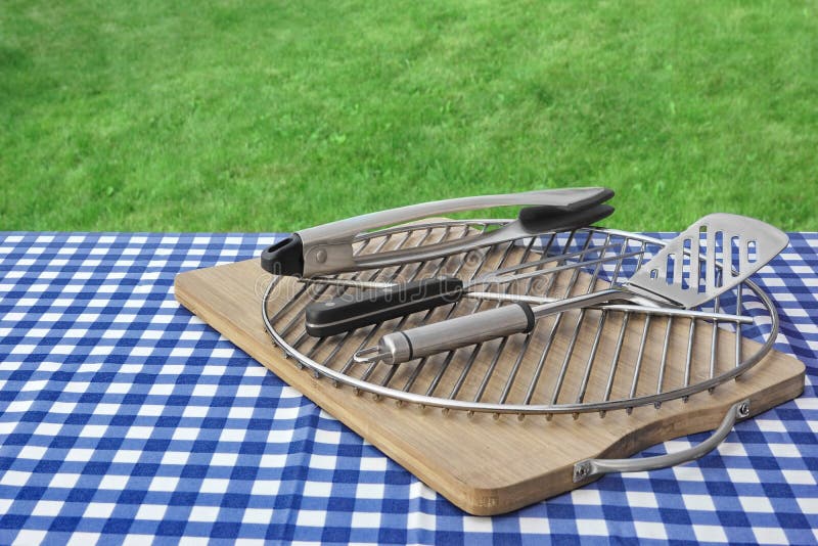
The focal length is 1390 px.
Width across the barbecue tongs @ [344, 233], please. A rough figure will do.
approximately 4 centimetres

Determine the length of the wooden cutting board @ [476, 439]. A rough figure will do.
approximately 44 centimetres

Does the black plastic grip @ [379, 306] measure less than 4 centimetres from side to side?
yes

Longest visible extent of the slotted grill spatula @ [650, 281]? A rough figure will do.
approximately 36 centimetres

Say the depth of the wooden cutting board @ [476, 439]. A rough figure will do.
approximately 96 centimetres

